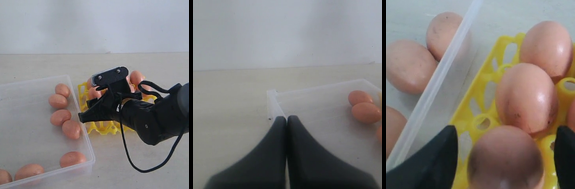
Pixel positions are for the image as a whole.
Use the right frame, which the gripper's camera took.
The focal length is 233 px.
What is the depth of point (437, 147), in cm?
9.2
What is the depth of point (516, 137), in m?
0.120
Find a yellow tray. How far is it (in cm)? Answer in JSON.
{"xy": [482, 122], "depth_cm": 14.8}
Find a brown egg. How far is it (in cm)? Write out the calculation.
Pixel: (505, 164)
Edges: (468, 164), (543, 164)
Size in pixels = 543 - 468 = 75 px
Real size ≈ 3.7 cm
Depth = focal length · real size / size in pixels = 233 · 3.7 / 75 = 11.5 cm
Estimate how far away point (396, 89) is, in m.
0.225
